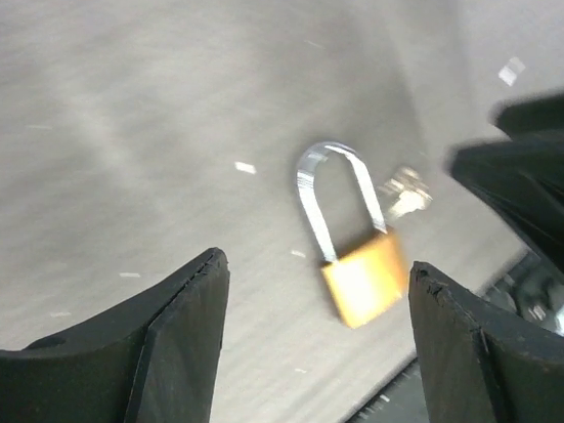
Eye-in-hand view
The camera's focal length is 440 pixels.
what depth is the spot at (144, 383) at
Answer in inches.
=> About 3in from the camera.
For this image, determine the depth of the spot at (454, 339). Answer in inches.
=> Looks like 4in.
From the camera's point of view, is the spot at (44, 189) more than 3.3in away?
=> Yes
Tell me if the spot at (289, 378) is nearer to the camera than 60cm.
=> Yes
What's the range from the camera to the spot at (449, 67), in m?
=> 0.30m, roughly.
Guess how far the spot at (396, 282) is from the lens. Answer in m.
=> Close to 0.29m.
